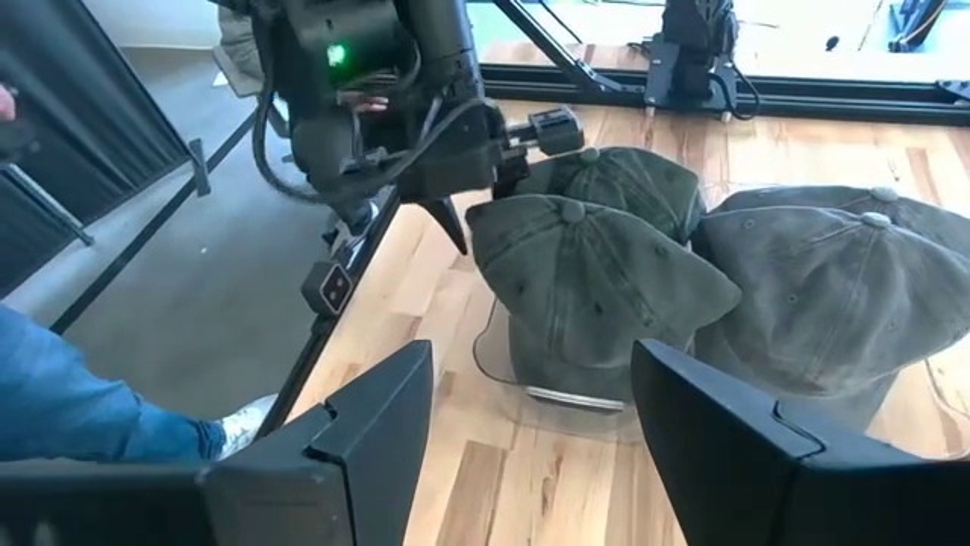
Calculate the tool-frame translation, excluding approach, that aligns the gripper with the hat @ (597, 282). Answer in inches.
It's 2.3 in to the right and 2.5 in down in the gripper's frame.
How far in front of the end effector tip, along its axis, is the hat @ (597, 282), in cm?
Still 20.4 cm.
